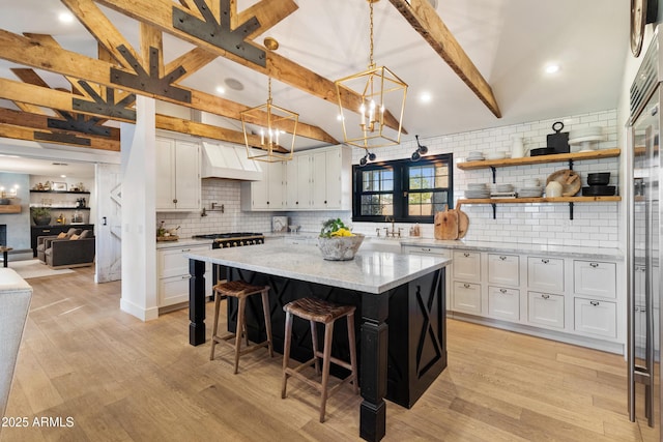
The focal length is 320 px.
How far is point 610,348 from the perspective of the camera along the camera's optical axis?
121 inches

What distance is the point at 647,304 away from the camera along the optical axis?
1532 millimetres

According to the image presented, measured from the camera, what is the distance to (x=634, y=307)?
1.82 meters

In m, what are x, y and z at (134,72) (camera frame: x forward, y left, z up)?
(3.13, 1.93, 1.45)

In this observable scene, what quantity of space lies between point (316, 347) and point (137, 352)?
72.6 inches

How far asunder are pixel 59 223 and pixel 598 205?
14.7 meters

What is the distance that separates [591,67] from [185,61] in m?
4.06

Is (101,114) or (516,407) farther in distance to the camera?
(101,114)

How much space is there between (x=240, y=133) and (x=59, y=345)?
3.84 m

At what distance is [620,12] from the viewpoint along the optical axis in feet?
8.01

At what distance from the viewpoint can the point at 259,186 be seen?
235 inches

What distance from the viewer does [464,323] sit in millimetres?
3855

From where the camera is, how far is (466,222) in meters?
4.44

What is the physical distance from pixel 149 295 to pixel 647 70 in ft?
15.6

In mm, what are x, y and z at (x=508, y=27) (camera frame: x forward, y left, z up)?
(2732, -1511, 1658)

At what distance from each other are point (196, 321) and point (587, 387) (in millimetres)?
3413

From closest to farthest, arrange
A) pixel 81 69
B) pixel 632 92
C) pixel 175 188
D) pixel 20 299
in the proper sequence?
pixel 20 299
pixel 632 92
pixel 81 69
pixel 175 188

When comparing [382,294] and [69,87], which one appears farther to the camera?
[69,87]

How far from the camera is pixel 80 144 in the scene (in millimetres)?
5625

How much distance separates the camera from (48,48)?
269cm

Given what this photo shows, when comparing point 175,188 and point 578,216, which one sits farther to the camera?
point 175,188

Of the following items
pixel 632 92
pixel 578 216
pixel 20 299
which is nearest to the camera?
pixel 20 299

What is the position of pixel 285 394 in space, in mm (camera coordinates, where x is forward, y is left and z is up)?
(2311, 334, -1259)
